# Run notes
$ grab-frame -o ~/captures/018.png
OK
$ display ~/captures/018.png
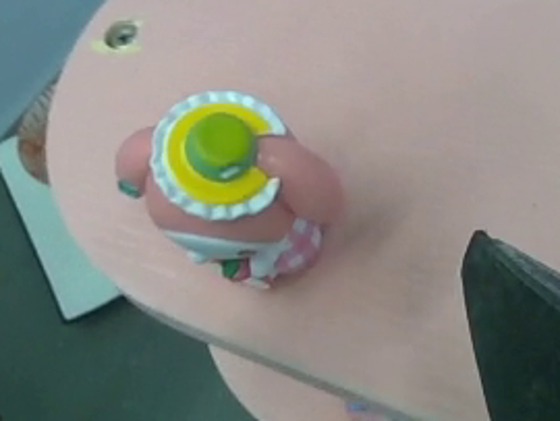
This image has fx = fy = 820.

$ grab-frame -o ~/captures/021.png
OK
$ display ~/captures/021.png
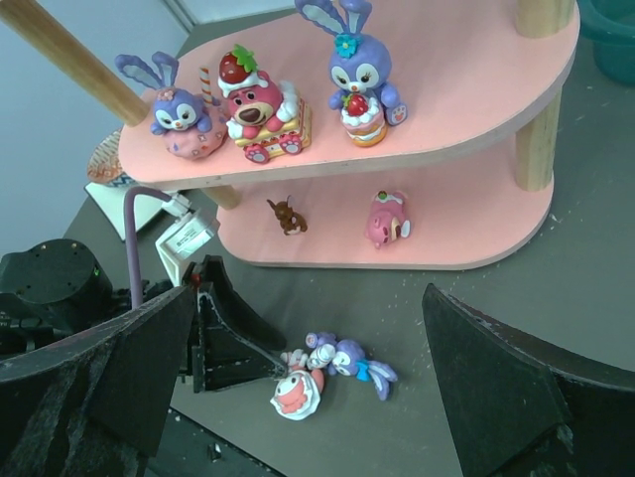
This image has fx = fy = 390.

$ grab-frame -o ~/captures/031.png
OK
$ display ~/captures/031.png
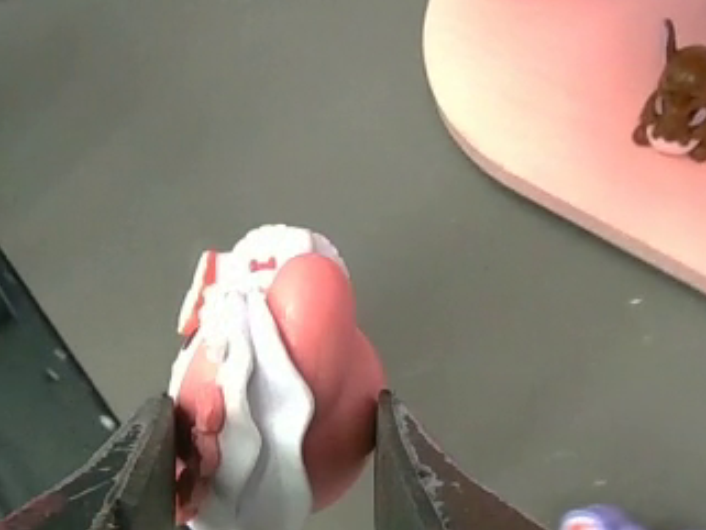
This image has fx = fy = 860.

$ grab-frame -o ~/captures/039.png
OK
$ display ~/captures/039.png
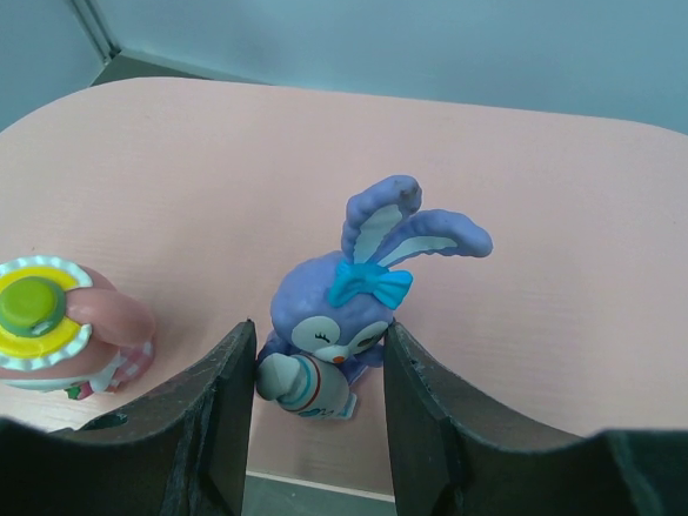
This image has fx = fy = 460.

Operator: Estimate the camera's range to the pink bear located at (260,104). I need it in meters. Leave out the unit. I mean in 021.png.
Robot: 0.245
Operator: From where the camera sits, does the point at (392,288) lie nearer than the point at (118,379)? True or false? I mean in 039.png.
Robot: True
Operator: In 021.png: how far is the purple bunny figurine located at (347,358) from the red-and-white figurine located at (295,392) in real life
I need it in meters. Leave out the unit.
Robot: 0.059
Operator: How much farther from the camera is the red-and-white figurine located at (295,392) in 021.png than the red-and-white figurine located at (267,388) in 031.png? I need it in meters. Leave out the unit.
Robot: 0.229
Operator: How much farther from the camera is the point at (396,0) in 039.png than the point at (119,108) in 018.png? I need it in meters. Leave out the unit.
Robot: 0.292
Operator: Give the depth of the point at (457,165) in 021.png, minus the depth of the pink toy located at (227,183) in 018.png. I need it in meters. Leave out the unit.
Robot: 0.222
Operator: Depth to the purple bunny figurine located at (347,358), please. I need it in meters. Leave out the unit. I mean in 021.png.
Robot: 0.359
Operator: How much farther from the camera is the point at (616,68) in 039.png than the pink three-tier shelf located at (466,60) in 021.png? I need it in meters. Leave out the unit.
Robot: 0.302
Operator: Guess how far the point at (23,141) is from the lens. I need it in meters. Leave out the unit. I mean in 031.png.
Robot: 0.460
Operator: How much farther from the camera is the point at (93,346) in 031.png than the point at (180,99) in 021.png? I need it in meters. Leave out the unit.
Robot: 0.118
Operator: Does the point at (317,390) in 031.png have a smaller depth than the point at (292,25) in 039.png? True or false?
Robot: True
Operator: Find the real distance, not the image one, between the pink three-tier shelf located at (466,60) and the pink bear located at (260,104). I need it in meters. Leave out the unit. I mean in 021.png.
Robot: 0.135
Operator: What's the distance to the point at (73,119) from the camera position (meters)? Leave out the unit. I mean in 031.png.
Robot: 0.457
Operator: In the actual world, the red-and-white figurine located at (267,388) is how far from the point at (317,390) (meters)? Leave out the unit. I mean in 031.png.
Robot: 0.008
